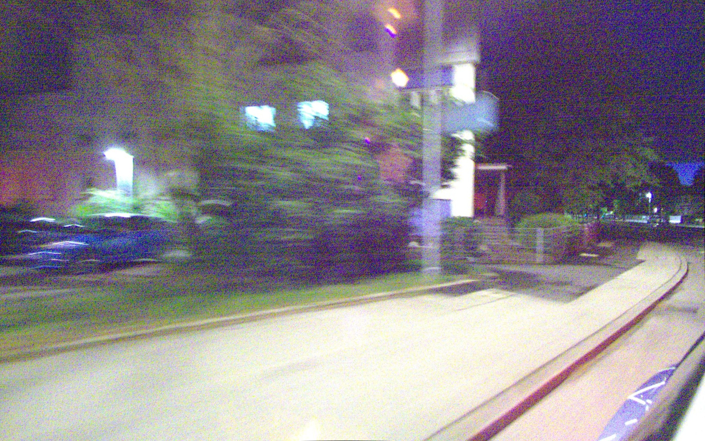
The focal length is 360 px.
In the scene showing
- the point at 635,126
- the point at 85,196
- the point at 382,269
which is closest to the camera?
the point at 382,269

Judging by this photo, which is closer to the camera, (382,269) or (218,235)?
(218,235)

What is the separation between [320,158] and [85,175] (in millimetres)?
20807

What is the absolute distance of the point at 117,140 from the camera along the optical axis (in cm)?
2057

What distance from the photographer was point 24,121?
2249cm

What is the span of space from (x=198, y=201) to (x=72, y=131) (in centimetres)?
2059

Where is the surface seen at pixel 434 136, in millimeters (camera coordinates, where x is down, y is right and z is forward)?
(-1704, 1945, 8148)

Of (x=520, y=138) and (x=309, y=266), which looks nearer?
(x=309, y=266)

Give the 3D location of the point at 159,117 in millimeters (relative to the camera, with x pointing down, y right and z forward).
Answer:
(-1717, -3394, 6575)

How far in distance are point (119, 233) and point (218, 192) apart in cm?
573

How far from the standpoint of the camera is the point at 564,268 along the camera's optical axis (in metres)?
9.82

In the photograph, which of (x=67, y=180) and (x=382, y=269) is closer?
(x=382, y=269)

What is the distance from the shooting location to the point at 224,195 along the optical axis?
6.18 metres

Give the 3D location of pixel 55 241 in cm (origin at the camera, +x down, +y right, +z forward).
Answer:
(59, -715, 891)

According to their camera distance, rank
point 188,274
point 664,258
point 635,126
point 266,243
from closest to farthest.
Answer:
point 266,243 < point 188,274 < point 664,258 < point 635,126

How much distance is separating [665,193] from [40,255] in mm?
88974

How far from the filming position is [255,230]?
19.9 ft

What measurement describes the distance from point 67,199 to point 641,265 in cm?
2759

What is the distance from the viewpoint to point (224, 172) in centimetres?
621

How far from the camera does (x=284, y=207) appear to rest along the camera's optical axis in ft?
20.2

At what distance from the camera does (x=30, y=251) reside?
351 inches

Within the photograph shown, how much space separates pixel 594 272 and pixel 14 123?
102 feet

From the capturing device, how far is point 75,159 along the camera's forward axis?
21280 millimetres
